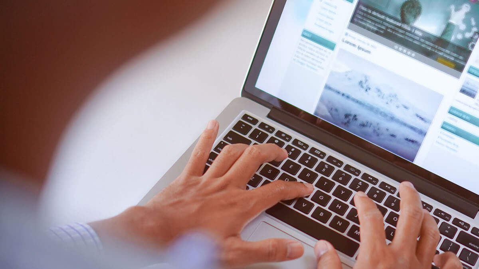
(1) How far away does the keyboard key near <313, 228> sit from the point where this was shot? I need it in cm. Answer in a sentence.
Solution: The keyboard key near <313, 228> appears at a camera distance of 61.1 centimeters.
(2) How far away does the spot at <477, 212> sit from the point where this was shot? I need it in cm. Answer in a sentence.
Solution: The spot at <477, 212> appears at a camera distance of 63.7 centimeters.
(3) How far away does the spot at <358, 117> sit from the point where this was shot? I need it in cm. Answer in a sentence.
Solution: The spot at <358, 117> appears at a camera distance of 66.3 centimeters.
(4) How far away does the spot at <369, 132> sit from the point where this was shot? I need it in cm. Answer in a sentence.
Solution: The spot at <369, 132> appears at a camera distance of 66.4 centimeters.
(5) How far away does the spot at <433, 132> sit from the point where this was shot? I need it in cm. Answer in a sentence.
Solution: The spot at <433, 132> appears at a camera distance of 63.1 centimeters.
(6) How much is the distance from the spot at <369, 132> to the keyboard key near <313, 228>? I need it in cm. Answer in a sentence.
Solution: A string stretched from the spot at <369, 132> to the keyboard key near <313, 228> would measure 12.3 centimeters.
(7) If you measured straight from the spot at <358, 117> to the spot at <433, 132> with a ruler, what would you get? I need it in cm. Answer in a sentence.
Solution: In the real scene, the spot at <358, 117> and the spot at <433, 132> are separated by 7.6 centimeters, point to point.
